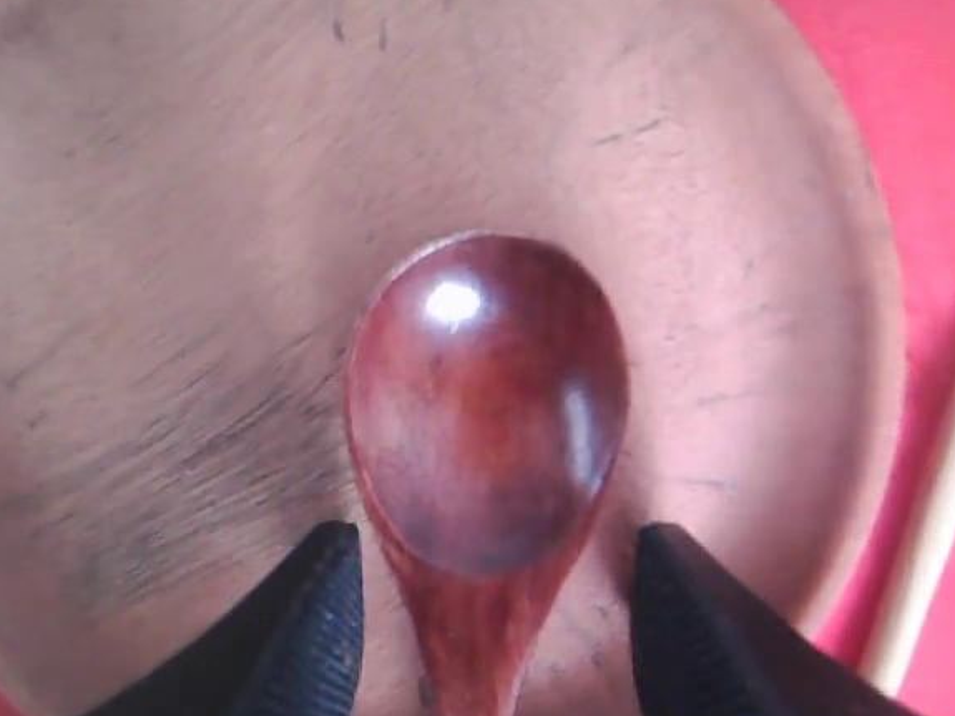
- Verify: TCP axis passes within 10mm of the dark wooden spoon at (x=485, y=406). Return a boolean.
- False
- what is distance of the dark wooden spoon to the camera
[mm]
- 111mm
